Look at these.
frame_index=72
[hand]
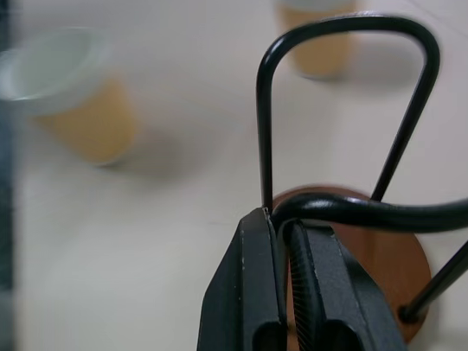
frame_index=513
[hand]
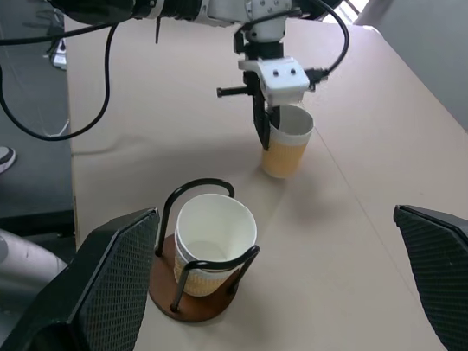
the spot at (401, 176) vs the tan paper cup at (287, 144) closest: The tan paper cup at (287, 144).
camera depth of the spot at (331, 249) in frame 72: 7.3 centimeters.
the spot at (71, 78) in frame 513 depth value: 51.5 centimeters.
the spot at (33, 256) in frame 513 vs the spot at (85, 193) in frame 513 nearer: The spot at (85, 193) in frame 513.
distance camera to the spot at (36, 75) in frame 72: 24.0 centimeters.
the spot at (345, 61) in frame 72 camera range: 28.2 centimeters.
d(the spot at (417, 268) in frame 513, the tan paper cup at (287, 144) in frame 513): 35.7 centimeters.
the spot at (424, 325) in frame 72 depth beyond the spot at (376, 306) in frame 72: 10.9 centimeters.
